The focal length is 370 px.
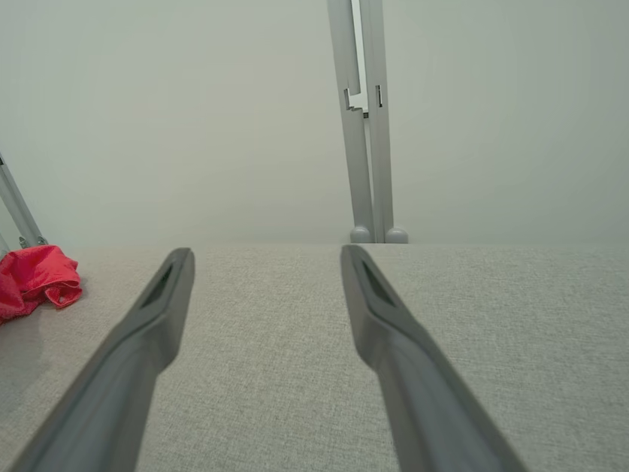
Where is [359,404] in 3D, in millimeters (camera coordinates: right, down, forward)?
(28, 108, 246)

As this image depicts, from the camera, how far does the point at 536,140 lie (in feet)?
1.997

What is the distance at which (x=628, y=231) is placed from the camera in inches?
25.12

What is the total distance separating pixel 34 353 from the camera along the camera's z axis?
32.8 cm

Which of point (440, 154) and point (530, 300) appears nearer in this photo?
point (530, 300)

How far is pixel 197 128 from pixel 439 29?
1.520ft

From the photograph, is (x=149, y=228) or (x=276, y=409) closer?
(x=276, y=409)

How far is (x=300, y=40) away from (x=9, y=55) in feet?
2.358

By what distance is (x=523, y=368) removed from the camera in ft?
0.850

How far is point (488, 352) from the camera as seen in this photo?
27.4 centimetres

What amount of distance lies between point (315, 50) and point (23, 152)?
839 mm

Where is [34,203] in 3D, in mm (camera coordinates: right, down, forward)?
(-823, -96, 974)

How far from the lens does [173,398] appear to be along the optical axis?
0.263 metres

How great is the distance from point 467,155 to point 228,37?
17.94 inches

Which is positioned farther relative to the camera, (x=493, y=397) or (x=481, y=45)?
(x=481, y=45)

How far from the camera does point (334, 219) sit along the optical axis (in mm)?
767

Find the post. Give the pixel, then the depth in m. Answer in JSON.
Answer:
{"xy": [362, 108], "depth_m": 0.652}

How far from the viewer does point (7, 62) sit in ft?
2.517
